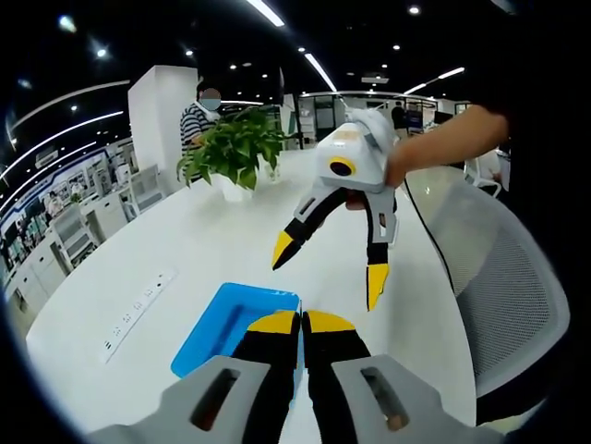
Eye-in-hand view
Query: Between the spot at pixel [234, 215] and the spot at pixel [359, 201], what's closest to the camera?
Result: The spot at pixel [359, 201]
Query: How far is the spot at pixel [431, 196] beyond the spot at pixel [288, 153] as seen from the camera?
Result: 871 mm
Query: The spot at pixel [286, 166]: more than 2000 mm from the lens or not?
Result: No
